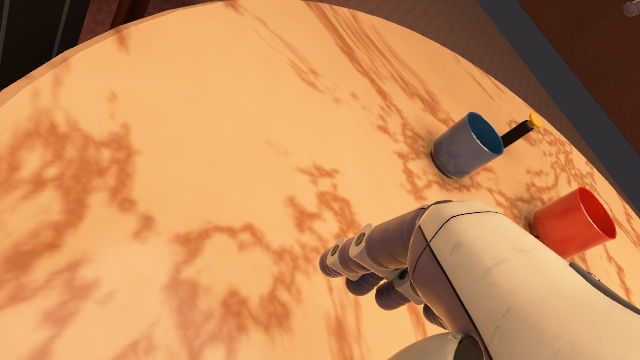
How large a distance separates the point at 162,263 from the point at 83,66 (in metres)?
0.159

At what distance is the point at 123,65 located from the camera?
0.357 m

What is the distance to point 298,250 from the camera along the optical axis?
1.190 feet

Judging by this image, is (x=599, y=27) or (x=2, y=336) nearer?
(x=2, y=336)

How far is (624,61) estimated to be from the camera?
163.29 inches

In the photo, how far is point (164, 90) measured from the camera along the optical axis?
14.48 inches

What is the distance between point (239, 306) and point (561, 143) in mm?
746

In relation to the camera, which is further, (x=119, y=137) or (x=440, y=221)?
(x=119, y=137)

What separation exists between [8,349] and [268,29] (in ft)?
1.233

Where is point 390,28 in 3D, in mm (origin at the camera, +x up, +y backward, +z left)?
(222, -674, -103)

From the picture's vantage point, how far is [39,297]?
0.804 feet

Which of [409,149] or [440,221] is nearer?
[440,221]

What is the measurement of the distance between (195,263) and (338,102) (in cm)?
25.9

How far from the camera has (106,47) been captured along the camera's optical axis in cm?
35.7

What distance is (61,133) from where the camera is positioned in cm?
29.9

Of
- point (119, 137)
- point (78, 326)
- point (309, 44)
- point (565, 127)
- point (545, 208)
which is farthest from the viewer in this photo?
point (565, 127)

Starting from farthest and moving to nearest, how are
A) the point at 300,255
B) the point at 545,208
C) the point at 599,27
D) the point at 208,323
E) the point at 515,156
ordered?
1. the point at 599,27
2. the point at 515,156
3. the point at 545,208
4. the point at 300,255
5. the point at 208,323

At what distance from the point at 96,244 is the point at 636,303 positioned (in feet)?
2.402

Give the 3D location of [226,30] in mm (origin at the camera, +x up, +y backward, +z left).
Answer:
(147, -452, 92)

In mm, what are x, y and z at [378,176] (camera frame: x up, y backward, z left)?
(4, -472, -60)

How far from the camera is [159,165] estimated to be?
33.0 cm

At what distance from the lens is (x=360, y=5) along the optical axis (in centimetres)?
248.4

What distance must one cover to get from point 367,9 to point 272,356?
8.060 feet
